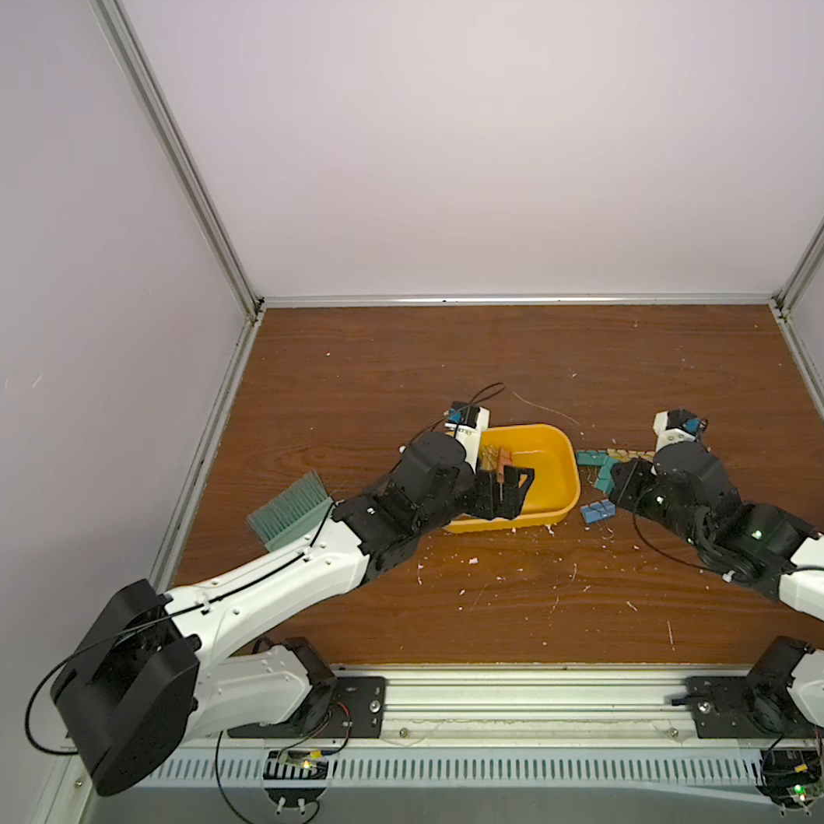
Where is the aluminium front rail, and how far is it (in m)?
(534, 706), 0.759 m
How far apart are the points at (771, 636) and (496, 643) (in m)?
0.361
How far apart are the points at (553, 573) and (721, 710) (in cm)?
27.3
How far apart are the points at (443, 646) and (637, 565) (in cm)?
31.5
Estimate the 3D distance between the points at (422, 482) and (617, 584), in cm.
42.2
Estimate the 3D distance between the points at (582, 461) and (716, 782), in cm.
45.2
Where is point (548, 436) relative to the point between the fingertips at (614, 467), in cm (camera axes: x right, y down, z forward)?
-8.0, -2.6, 12.8
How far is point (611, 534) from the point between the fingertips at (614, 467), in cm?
15.6
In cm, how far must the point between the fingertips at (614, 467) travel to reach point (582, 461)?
15.8
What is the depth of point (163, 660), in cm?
41.0
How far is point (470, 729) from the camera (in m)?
0.737
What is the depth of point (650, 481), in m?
0.704
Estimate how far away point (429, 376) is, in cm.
111.9
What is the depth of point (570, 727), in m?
0.736
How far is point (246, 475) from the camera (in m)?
0.986
